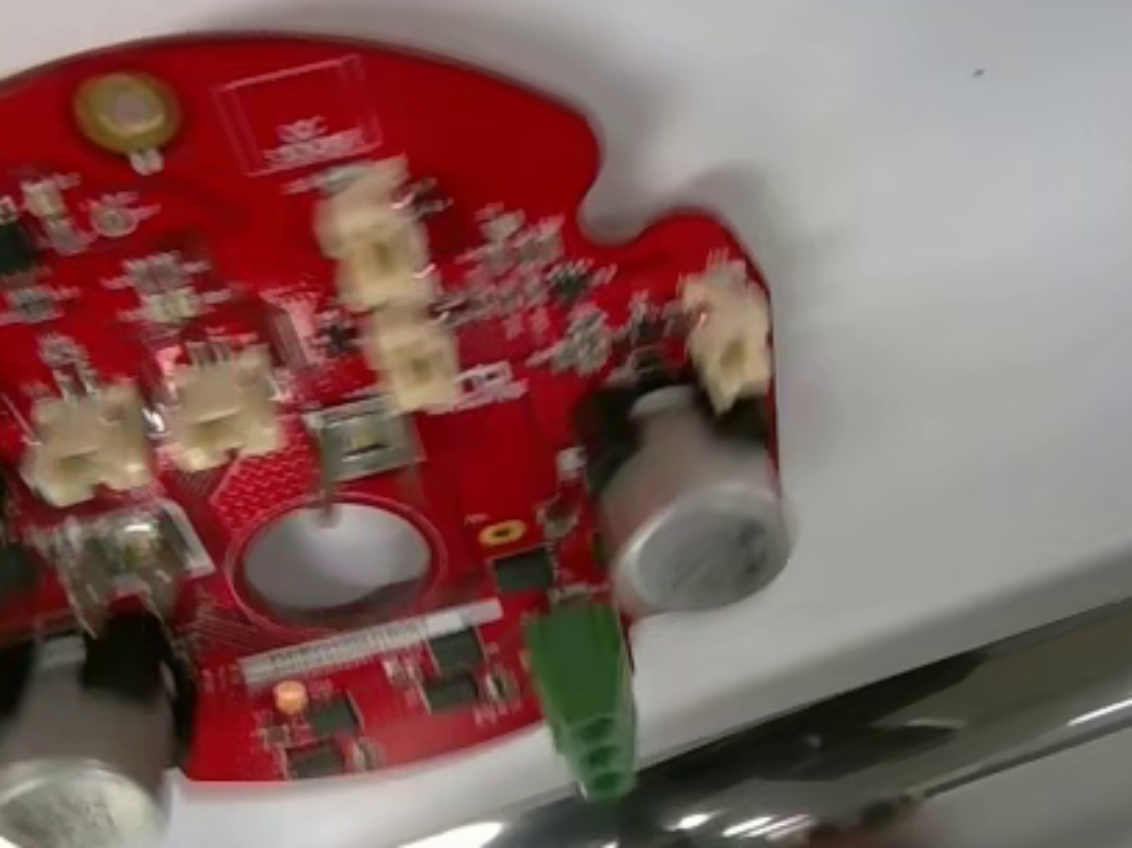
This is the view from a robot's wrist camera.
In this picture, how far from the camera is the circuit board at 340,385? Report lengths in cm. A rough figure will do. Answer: about 9 cm
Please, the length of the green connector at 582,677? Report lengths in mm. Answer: about 22 mm
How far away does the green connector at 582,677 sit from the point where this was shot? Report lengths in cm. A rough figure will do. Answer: about 11 cm
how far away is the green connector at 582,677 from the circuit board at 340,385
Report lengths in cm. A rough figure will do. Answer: about 4 cm
